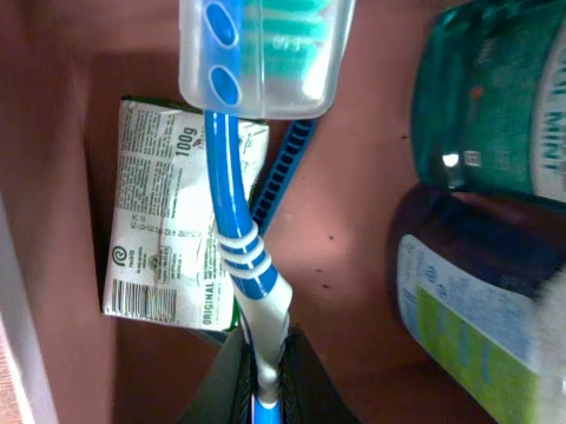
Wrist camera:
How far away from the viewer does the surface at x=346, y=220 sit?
19.6 cm

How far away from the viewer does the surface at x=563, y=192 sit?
11.7 cm

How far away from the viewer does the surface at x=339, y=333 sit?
21.3 cm

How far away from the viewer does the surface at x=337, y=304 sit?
20.8 cm

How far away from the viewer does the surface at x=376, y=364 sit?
22.4 cm

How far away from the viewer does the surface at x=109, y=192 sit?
16.6 cm

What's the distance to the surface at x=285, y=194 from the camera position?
18.6 cm

